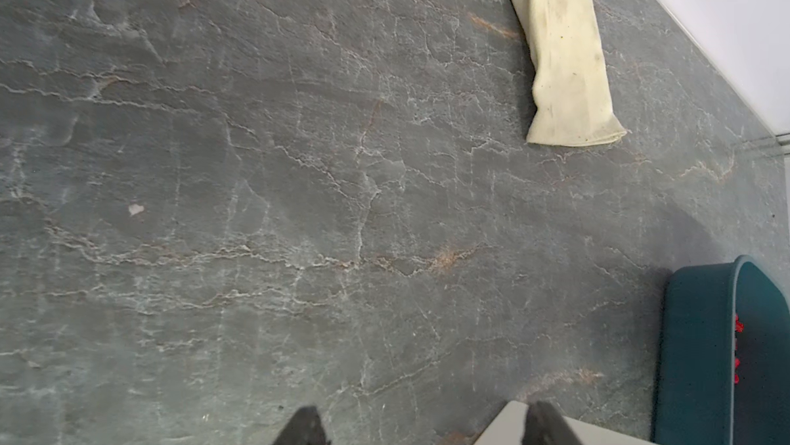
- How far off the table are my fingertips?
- 137 millimeters
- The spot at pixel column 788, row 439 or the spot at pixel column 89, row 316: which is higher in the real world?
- the spot at pixel column 788, row 439
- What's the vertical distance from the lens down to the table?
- 220 millimeters
